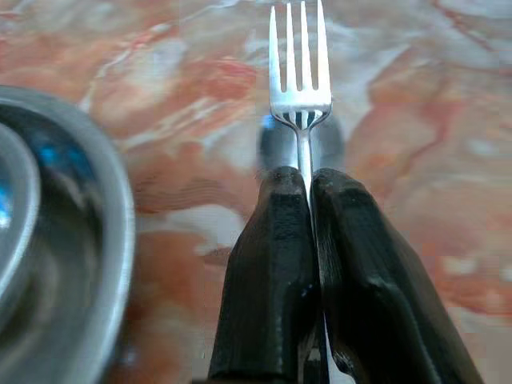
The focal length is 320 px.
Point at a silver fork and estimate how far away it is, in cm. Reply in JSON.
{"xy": [302, 108], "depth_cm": 13.8}
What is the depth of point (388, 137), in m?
0.155
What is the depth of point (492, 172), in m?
0.141
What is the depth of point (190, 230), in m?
0.138
